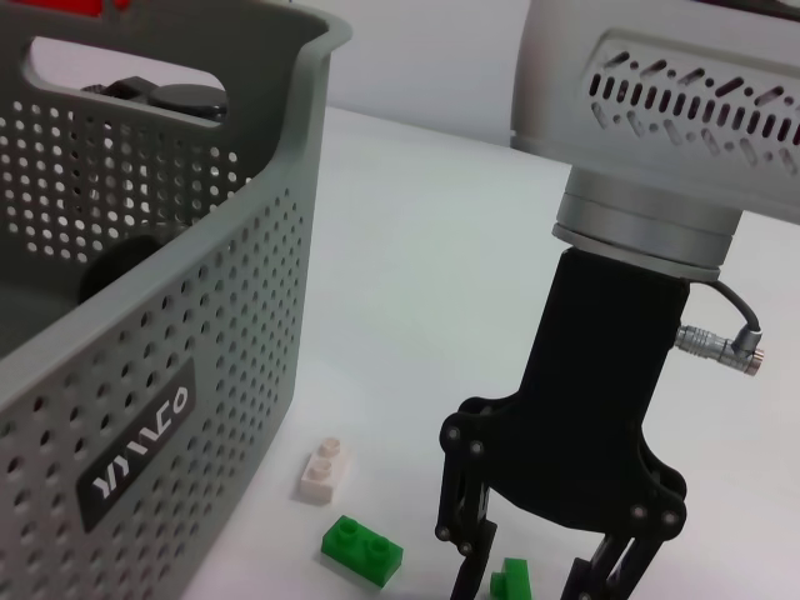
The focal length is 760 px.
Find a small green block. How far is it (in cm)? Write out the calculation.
Location: (509, 580)
Edges: (490, 578), (529, 578)
Size in pixels = 529 - 490 = 39 px
Physical size ≈ 1.5 cm
Distance from the camera = focal length · physical size / size in pixels = 760 · 1.5 / 39 = 29.2 cm
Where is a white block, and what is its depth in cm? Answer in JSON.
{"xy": [321, 473], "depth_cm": 34.6}
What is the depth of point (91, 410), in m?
0.193
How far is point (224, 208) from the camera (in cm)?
23.5
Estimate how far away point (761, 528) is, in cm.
36.9
